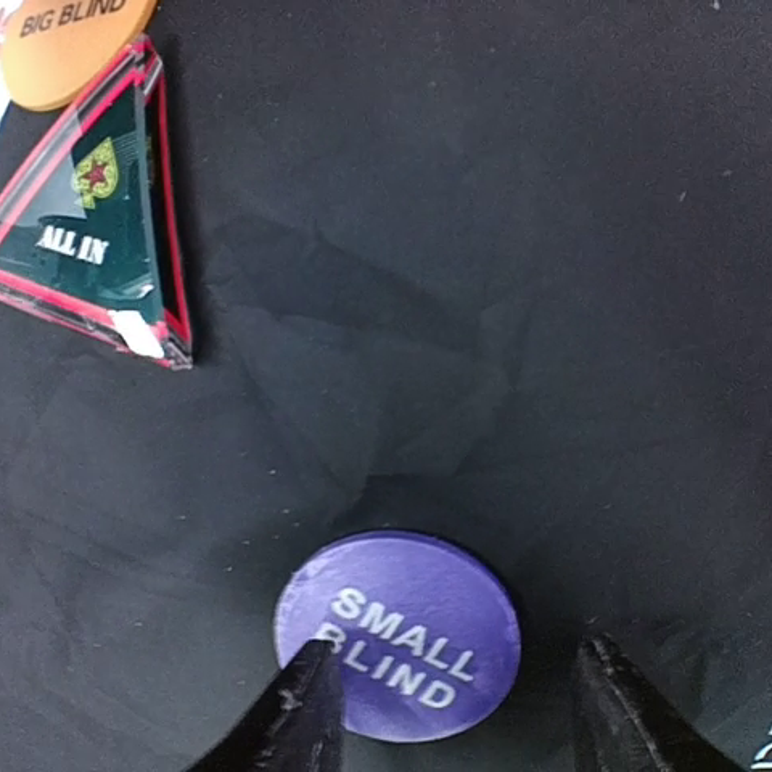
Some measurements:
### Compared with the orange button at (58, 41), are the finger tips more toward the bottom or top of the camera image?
bottom

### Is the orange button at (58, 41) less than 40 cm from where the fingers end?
yes

